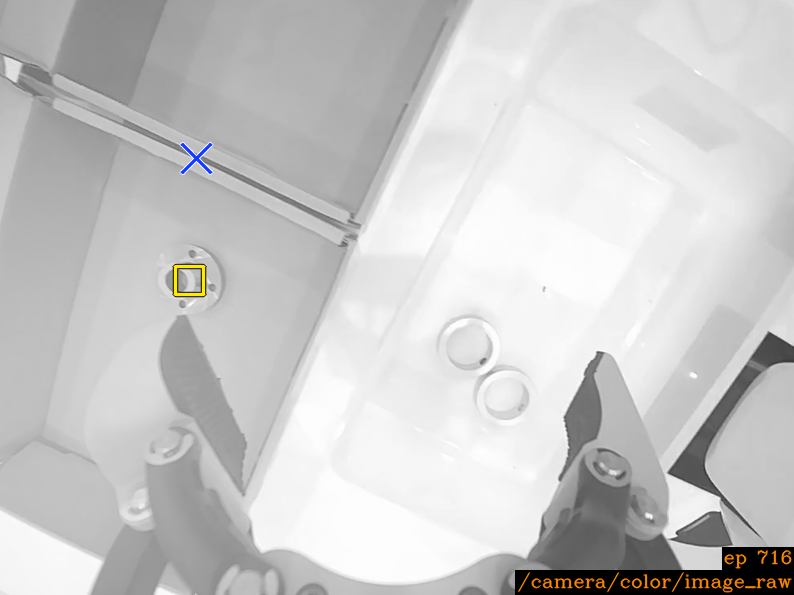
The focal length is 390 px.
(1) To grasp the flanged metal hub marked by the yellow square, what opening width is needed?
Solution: 4.9 cm
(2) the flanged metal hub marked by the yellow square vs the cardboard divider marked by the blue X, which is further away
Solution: The flanged metal hub
